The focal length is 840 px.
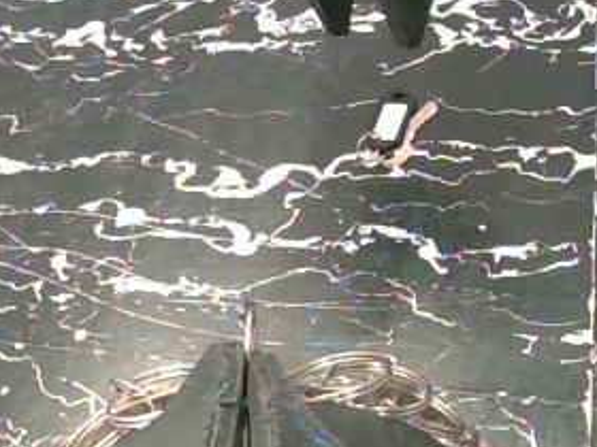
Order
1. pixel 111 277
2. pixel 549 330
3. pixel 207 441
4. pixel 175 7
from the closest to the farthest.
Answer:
pixel 207 441
pixel 549 330
pixel 111 277
pixel 175 7

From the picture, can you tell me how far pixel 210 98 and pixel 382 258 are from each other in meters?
0.17

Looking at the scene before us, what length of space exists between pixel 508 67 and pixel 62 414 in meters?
0.32

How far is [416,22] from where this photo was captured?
16.05 inches

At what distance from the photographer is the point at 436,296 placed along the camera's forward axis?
0.41 meters

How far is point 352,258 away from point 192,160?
0.13 m

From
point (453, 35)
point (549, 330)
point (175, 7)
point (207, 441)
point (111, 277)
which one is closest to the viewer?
point (207, 441)

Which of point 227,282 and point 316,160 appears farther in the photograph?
point 316,160

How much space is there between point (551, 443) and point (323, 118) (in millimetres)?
234

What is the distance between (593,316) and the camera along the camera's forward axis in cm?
39.0

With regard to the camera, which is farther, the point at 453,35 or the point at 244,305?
the point at 453,35

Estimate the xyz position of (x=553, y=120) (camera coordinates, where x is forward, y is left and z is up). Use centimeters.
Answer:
(46.5, -13.8, 5.6)

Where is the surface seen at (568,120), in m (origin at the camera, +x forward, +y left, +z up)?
(0.463, -0.146, 0.056)

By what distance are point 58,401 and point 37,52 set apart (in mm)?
296

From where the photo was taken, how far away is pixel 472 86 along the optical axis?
493 mm

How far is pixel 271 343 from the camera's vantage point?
416 millimetres

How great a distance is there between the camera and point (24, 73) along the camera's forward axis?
1.956 feet

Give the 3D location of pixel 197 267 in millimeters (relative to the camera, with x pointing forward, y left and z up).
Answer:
(454, 55, -24)

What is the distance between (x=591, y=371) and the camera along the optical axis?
373 millimetres

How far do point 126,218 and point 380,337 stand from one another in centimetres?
17.4

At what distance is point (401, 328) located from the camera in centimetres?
40.5

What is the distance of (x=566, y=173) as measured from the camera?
442mm

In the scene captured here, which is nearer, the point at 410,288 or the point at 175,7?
the point at 410,288
